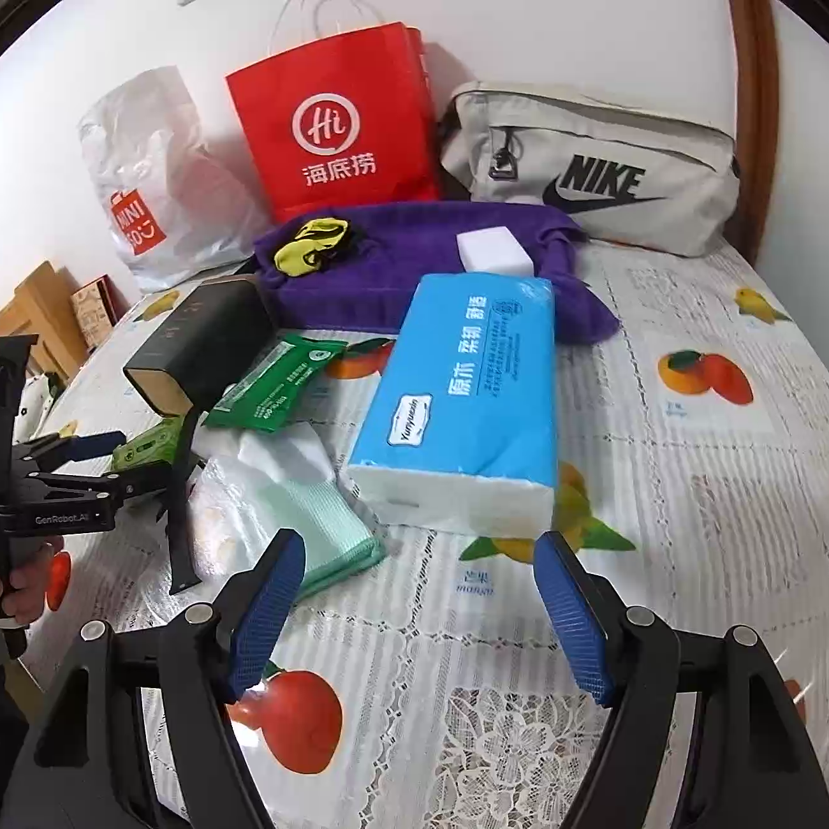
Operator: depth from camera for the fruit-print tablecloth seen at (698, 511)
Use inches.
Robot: Around 6.9in.
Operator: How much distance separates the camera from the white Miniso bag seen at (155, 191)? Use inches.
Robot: 13.3in.
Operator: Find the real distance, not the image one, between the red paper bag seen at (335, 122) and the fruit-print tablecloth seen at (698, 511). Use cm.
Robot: Straight line: 51.6cm.
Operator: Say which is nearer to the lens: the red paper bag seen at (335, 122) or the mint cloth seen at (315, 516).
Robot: Going with the mint cloth.
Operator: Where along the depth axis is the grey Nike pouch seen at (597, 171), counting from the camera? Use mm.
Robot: Looks like 313mm.
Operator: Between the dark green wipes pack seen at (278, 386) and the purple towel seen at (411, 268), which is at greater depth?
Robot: The farther one is the purple towel.
